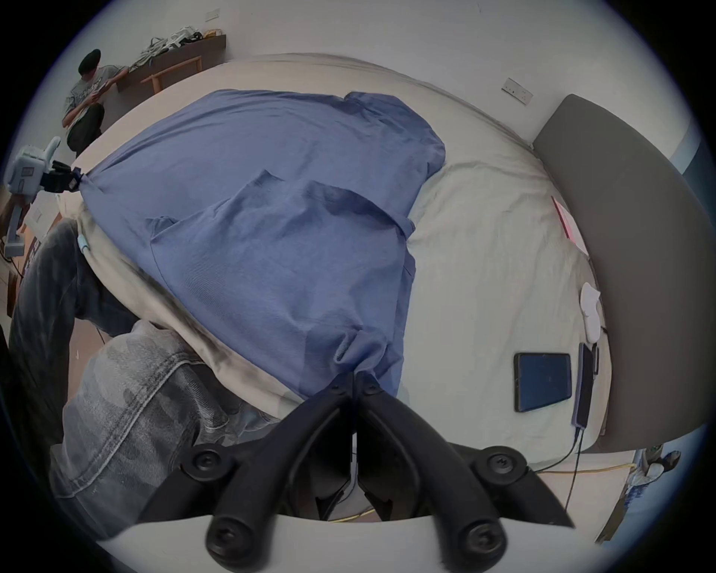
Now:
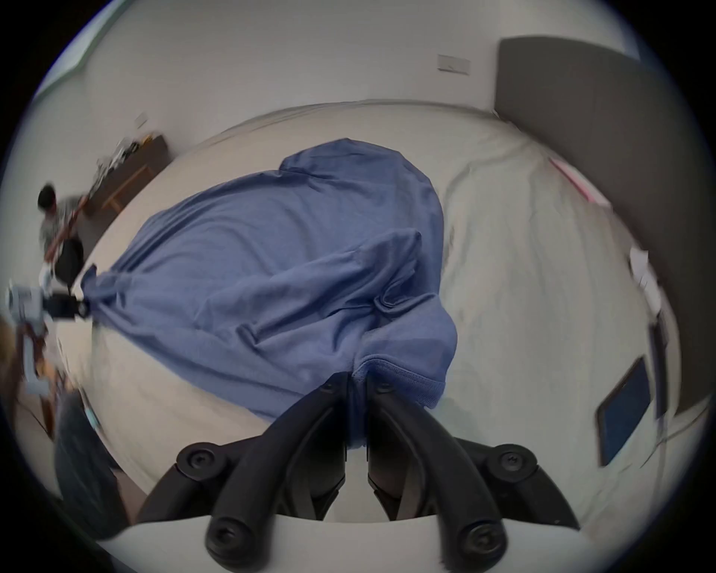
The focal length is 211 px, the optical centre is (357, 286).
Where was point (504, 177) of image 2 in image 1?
[501, 182]
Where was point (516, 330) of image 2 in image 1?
[458, 255]
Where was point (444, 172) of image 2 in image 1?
[456, 156]
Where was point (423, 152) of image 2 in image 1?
[448, 138]
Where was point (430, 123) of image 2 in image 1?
[468, 124]
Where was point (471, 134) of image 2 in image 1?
[497, 147]
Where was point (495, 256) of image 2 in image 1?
[463, 213]
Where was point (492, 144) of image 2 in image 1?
[508, 162]
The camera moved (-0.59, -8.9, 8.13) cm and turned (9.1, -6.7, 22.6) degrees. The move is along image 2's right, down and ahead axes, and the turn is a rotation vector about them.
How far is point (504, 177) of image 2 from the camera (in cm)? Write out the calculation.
In image 1: (501, 182)
Lens distortion: too large to triangulate
Depth by eye ~ 28.5 cm
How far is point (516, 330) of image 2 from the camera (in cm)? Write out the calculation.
In image 1: (458, 255)
Lens distortion: too large to triangulate
Depth by eye ~ 14.8 cm
